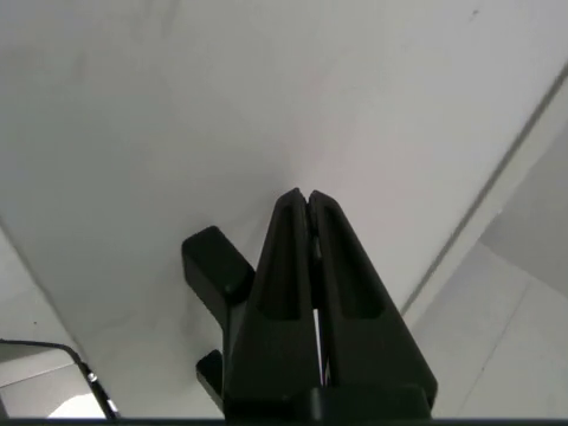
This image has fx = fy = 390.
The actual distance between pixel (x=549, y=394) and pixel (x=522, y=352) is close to 8.4 cm.
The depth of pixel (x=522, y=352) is 79.4 cm.
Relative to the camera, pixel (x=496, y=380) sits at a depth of 76.3 cm.
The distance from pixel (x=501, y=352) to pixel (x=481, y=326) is 6.6 cm.
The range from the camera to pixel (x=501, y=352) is 79.3 cm.
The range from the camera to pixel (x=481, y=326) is 84.5 cm.
